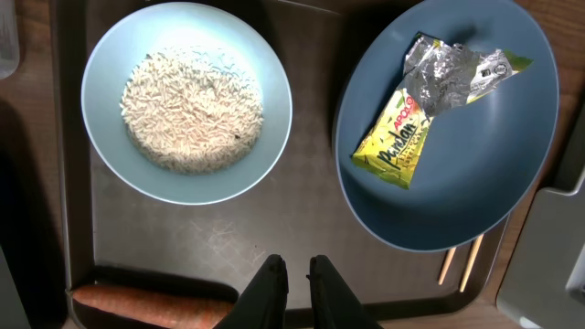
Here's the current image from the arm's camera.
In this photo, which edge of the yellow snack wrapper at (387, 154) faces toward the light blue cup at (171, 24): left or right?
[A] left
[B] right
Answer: [A] left
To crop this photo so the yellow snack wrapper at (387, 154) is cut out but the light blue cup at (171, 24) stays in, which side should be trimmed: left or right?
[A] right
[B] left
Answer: [A] right
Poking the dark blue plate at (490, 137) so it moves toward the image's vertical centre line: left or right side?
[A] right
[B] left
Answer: [A] right
